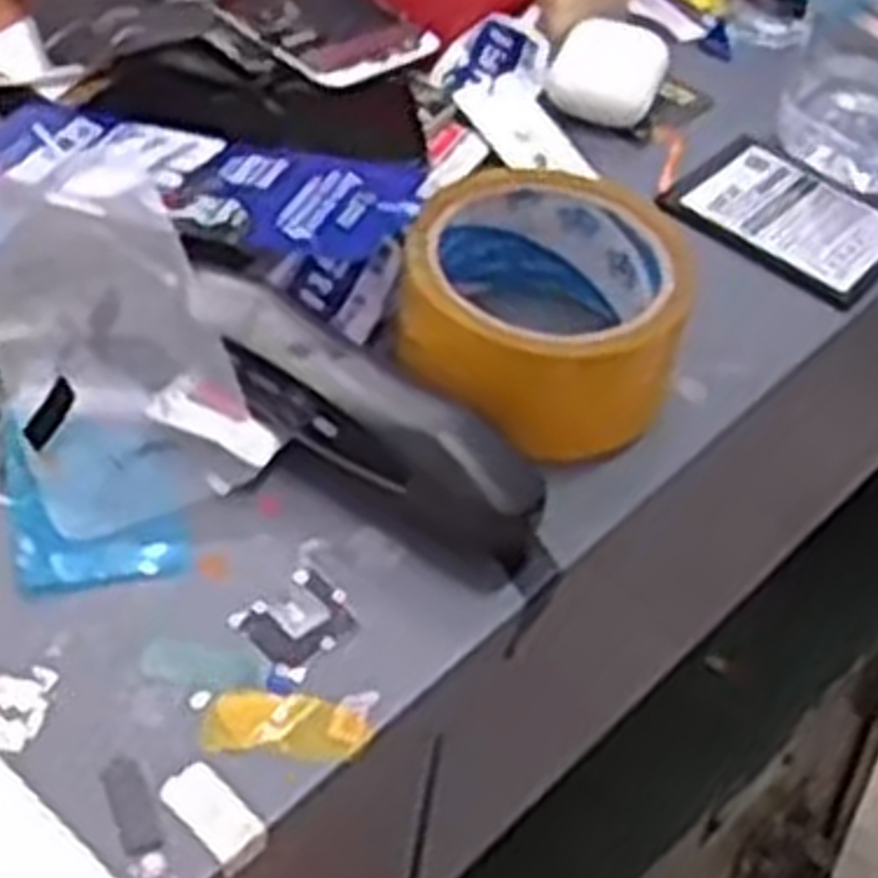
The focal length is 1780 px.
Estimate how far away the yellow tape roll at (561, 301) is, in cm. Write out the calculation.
Opposite edges: (392, 317), (691, 317)
True size ≈ 10.2 cm
Apparent size = 691 - 392 = 299 px
Depth = focal length * true size / apparent size = 1780 * 10.2 / 299 = 60.7 cm
